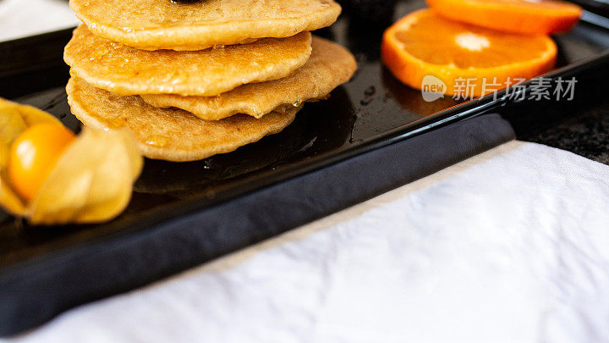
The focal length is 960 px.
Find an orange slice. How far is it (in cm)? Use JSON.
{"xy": [461, 55], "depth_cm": 35.2}
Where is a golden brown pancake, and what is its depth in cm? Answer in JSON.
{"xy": [205, 17], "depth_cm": 29.7}
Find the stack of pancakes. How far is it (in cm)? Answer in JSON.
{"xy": [201, 58], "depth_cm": 29.6}
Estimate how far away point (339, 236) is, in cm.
27.7
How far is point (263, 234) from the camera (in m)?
0.27
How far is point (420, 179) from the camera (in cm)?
30.0
